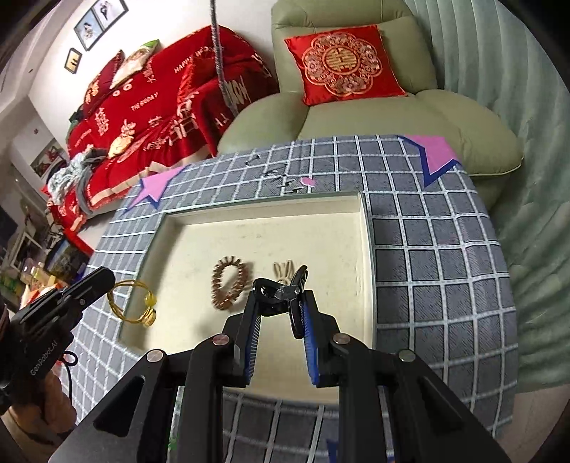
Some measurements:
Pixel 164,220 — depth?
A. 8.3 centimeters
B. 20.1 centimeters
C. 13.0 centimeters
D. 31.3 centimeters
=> D. 31.3 centimeters
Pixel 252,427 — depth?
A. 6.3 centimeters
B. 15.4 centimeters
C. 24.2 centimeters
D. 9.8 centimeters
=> B. 15.4 centimeters
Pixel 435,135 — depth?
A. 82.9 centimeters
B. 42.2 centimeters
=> B. 42.2 centimeters
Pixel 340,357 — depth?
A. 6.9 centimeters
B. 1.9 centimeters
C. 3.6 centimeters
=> A. 6.9 centimeters
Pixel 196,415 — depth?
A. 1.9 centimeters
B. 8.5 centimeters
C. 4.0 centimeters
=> C. 4.0 centimeters
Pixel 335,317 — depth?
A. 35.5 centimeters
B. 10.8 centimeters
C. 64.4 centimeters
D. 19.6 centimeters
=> D. 19.6 centimeters
